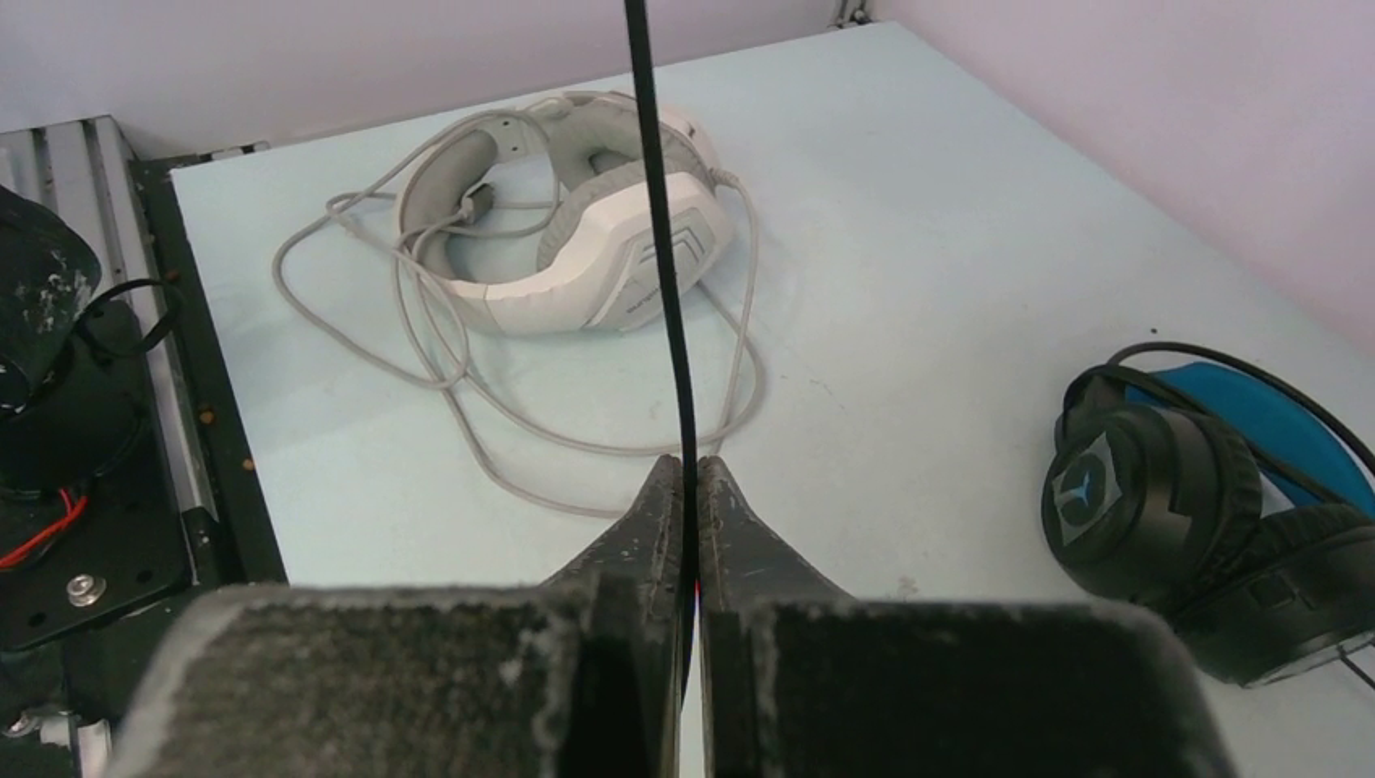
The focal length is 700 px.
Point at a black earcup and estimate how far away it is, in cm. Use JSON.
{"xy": [1286, 615], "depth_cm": 28.8}
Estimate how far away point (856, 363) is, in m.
0.454
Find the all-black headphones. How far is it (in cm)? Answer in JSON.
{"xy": [1257, 584], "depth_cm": 29.4}
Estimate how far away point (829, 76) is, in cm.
67.1
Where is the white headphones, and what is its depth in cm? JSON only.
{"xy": [589, 290], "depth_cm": 38.8}
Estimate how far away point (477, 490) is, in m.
0.371
